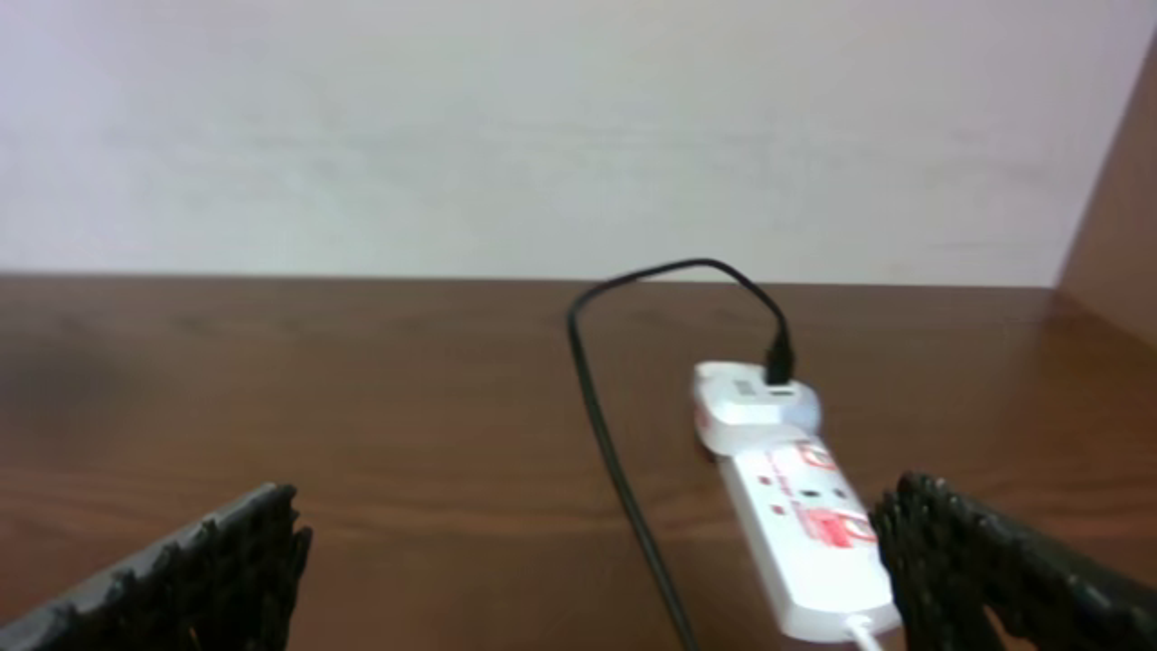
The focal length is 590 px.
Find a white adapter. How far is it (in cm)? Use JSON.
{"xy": [801, 512], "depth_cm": 30.9}
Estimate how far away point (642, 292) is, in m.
0.60
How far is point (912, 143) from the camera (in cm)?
58.0
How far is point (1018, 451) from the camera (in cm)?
38.9
